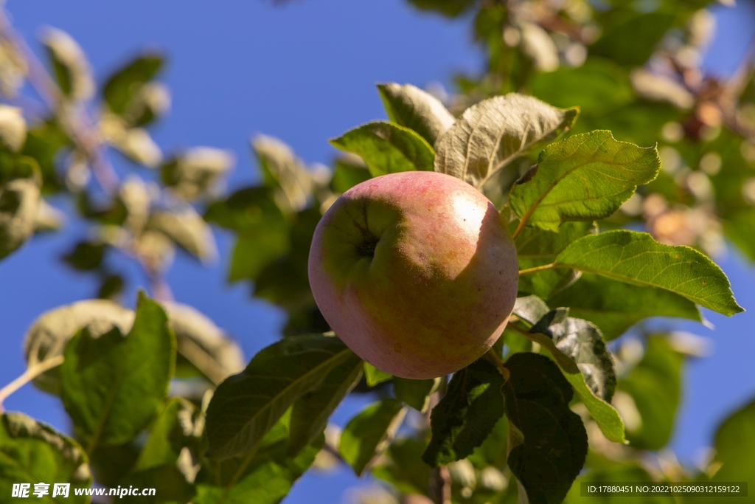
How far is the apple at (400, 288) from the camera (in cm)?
85.1
